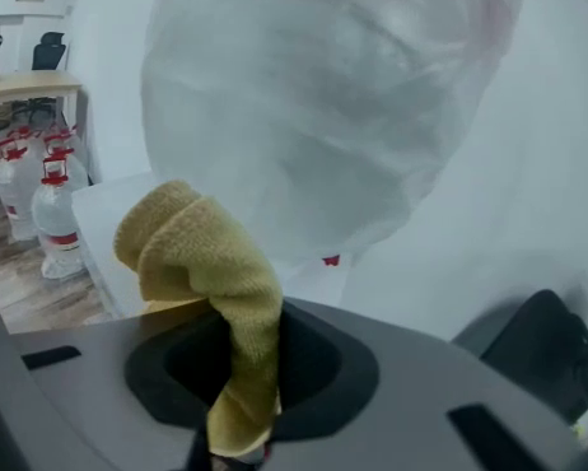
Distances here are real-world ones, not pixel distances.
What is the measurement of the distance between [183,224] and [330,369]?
81 mm

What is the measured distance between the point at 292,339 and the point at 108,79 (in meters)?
1.135

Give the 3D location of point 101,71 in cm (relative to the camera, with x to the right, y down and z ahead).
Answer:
(-93.1, -79.0, 44.8)

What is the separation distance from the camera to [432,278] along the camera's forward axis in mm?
279

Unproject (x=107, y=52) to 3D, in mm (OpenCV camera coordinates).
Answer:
(-839, -834, 389)

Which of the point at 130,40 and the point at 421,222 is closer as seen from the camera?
the point at 421,222

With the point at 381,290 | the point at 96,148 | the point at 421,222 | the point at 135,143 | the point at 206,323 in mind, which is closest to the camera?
the point at 206,323

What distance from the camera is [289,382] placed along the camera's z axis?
0.094 m

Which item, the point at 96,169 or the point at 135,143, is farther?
the point at 96,169

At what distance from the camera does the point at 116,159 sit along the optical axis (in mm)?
577

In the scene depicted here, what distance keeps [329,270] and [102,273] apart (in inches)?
9.38

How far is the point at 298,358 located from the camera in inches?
3.42

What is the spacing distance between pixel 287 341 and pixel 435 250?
0.267m

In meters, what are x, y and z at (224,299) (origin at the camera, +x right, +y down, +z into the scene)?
(-0.031, 0.031, 0.086)

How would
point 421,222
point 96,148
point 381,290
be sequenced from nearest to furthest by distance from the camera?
point 421,222, point 381,290, point 96,148

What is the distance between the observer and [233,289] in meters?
0.083

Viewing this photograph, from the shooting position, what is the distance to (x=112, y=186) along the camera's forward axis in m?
0.154

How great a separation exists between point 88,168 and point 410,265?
1.629 meters

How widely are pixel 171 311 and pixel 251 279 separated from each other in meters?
0.042

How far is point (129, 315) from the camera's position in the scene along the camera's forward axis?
0.340 ft

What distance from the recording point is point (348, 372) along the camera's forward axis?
0.055m

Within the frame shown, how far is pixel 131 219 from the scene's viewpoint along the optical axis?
7.0cm

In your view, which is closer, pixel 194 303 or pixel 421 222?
pixel 194 303
